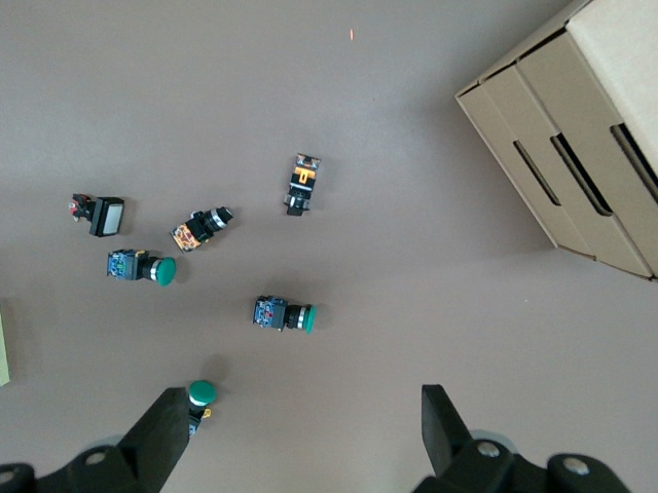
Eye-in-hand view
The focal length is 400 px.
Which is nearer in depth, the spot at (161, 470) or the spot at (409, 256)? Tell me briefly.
The nearer one is the spot at (161, 470).
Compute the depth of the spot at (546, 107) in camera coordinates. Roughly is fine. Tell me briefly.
Roughly 33cm from the viewpoint.
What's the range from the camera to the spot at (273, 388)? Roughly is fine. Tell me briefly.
Depth: 57cm.
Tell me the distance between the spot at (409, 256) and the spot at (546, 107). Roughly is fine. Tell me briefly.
Straight line: 25cm.
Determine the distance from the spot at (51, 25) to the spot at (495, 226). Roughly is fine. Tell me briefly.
Approximately 61cm.
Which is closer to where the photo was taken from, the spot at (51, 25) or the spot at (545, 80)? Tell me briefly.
Should be the spot at (545, 80).
